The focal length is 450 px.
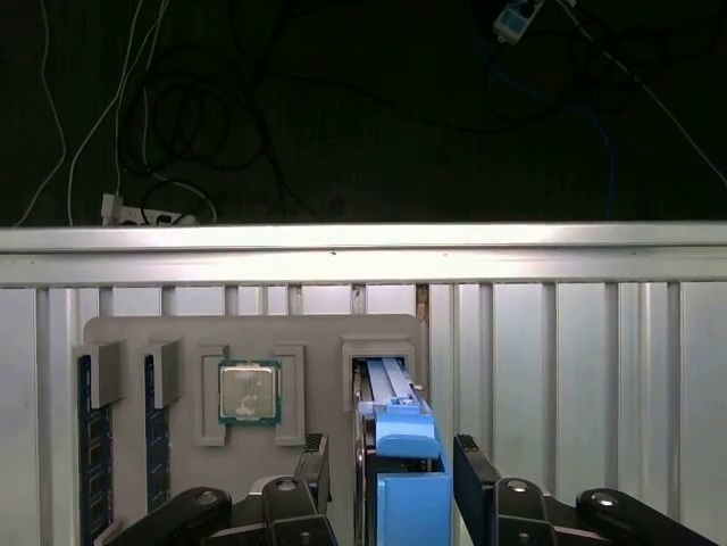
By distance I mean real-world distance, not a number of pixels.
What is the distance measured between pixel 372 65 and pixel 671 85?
0.741 meters

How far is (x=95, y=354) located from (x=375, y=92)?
99.8 centimetres

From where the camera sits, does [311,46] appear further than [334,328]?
Yes

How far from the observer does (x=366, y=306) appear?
0.281 metres

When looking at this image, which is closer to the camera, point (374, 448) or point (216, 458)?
point (374, 448)

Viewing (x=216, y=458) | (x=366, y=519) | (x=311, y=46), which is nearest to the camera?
(x=366, y=519)

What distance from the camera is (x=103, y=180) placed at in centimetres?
111.5

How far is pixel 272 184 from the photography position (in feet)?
3.613

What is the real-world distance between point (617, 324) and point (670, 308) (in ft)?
0.117

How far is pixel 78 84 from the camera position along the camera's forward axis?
44.01 inches

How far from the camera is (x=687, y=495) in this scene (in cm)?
28.2

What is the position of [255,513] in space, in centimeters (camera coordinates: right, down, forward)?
(-2.5, 5.3, 10.2)

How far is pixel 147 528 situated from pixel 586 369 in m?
0.266

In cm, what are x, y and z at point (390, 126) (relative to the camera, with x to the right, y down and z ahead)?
(6.5, -37.2, 109.7)

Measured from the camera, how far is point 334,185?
109.9 centimetres

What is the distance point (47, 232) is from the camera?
0.279 m

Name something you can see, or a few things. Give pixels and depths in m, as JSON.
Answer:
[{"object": "table", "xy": [567, 342], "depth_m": 0.282}, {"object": "square processor chip", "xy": [249, 394], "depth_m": 0.260}, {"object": "grey tray", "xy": [307, 334], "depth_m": 0.272}]

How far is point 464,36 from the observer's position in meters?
1.092
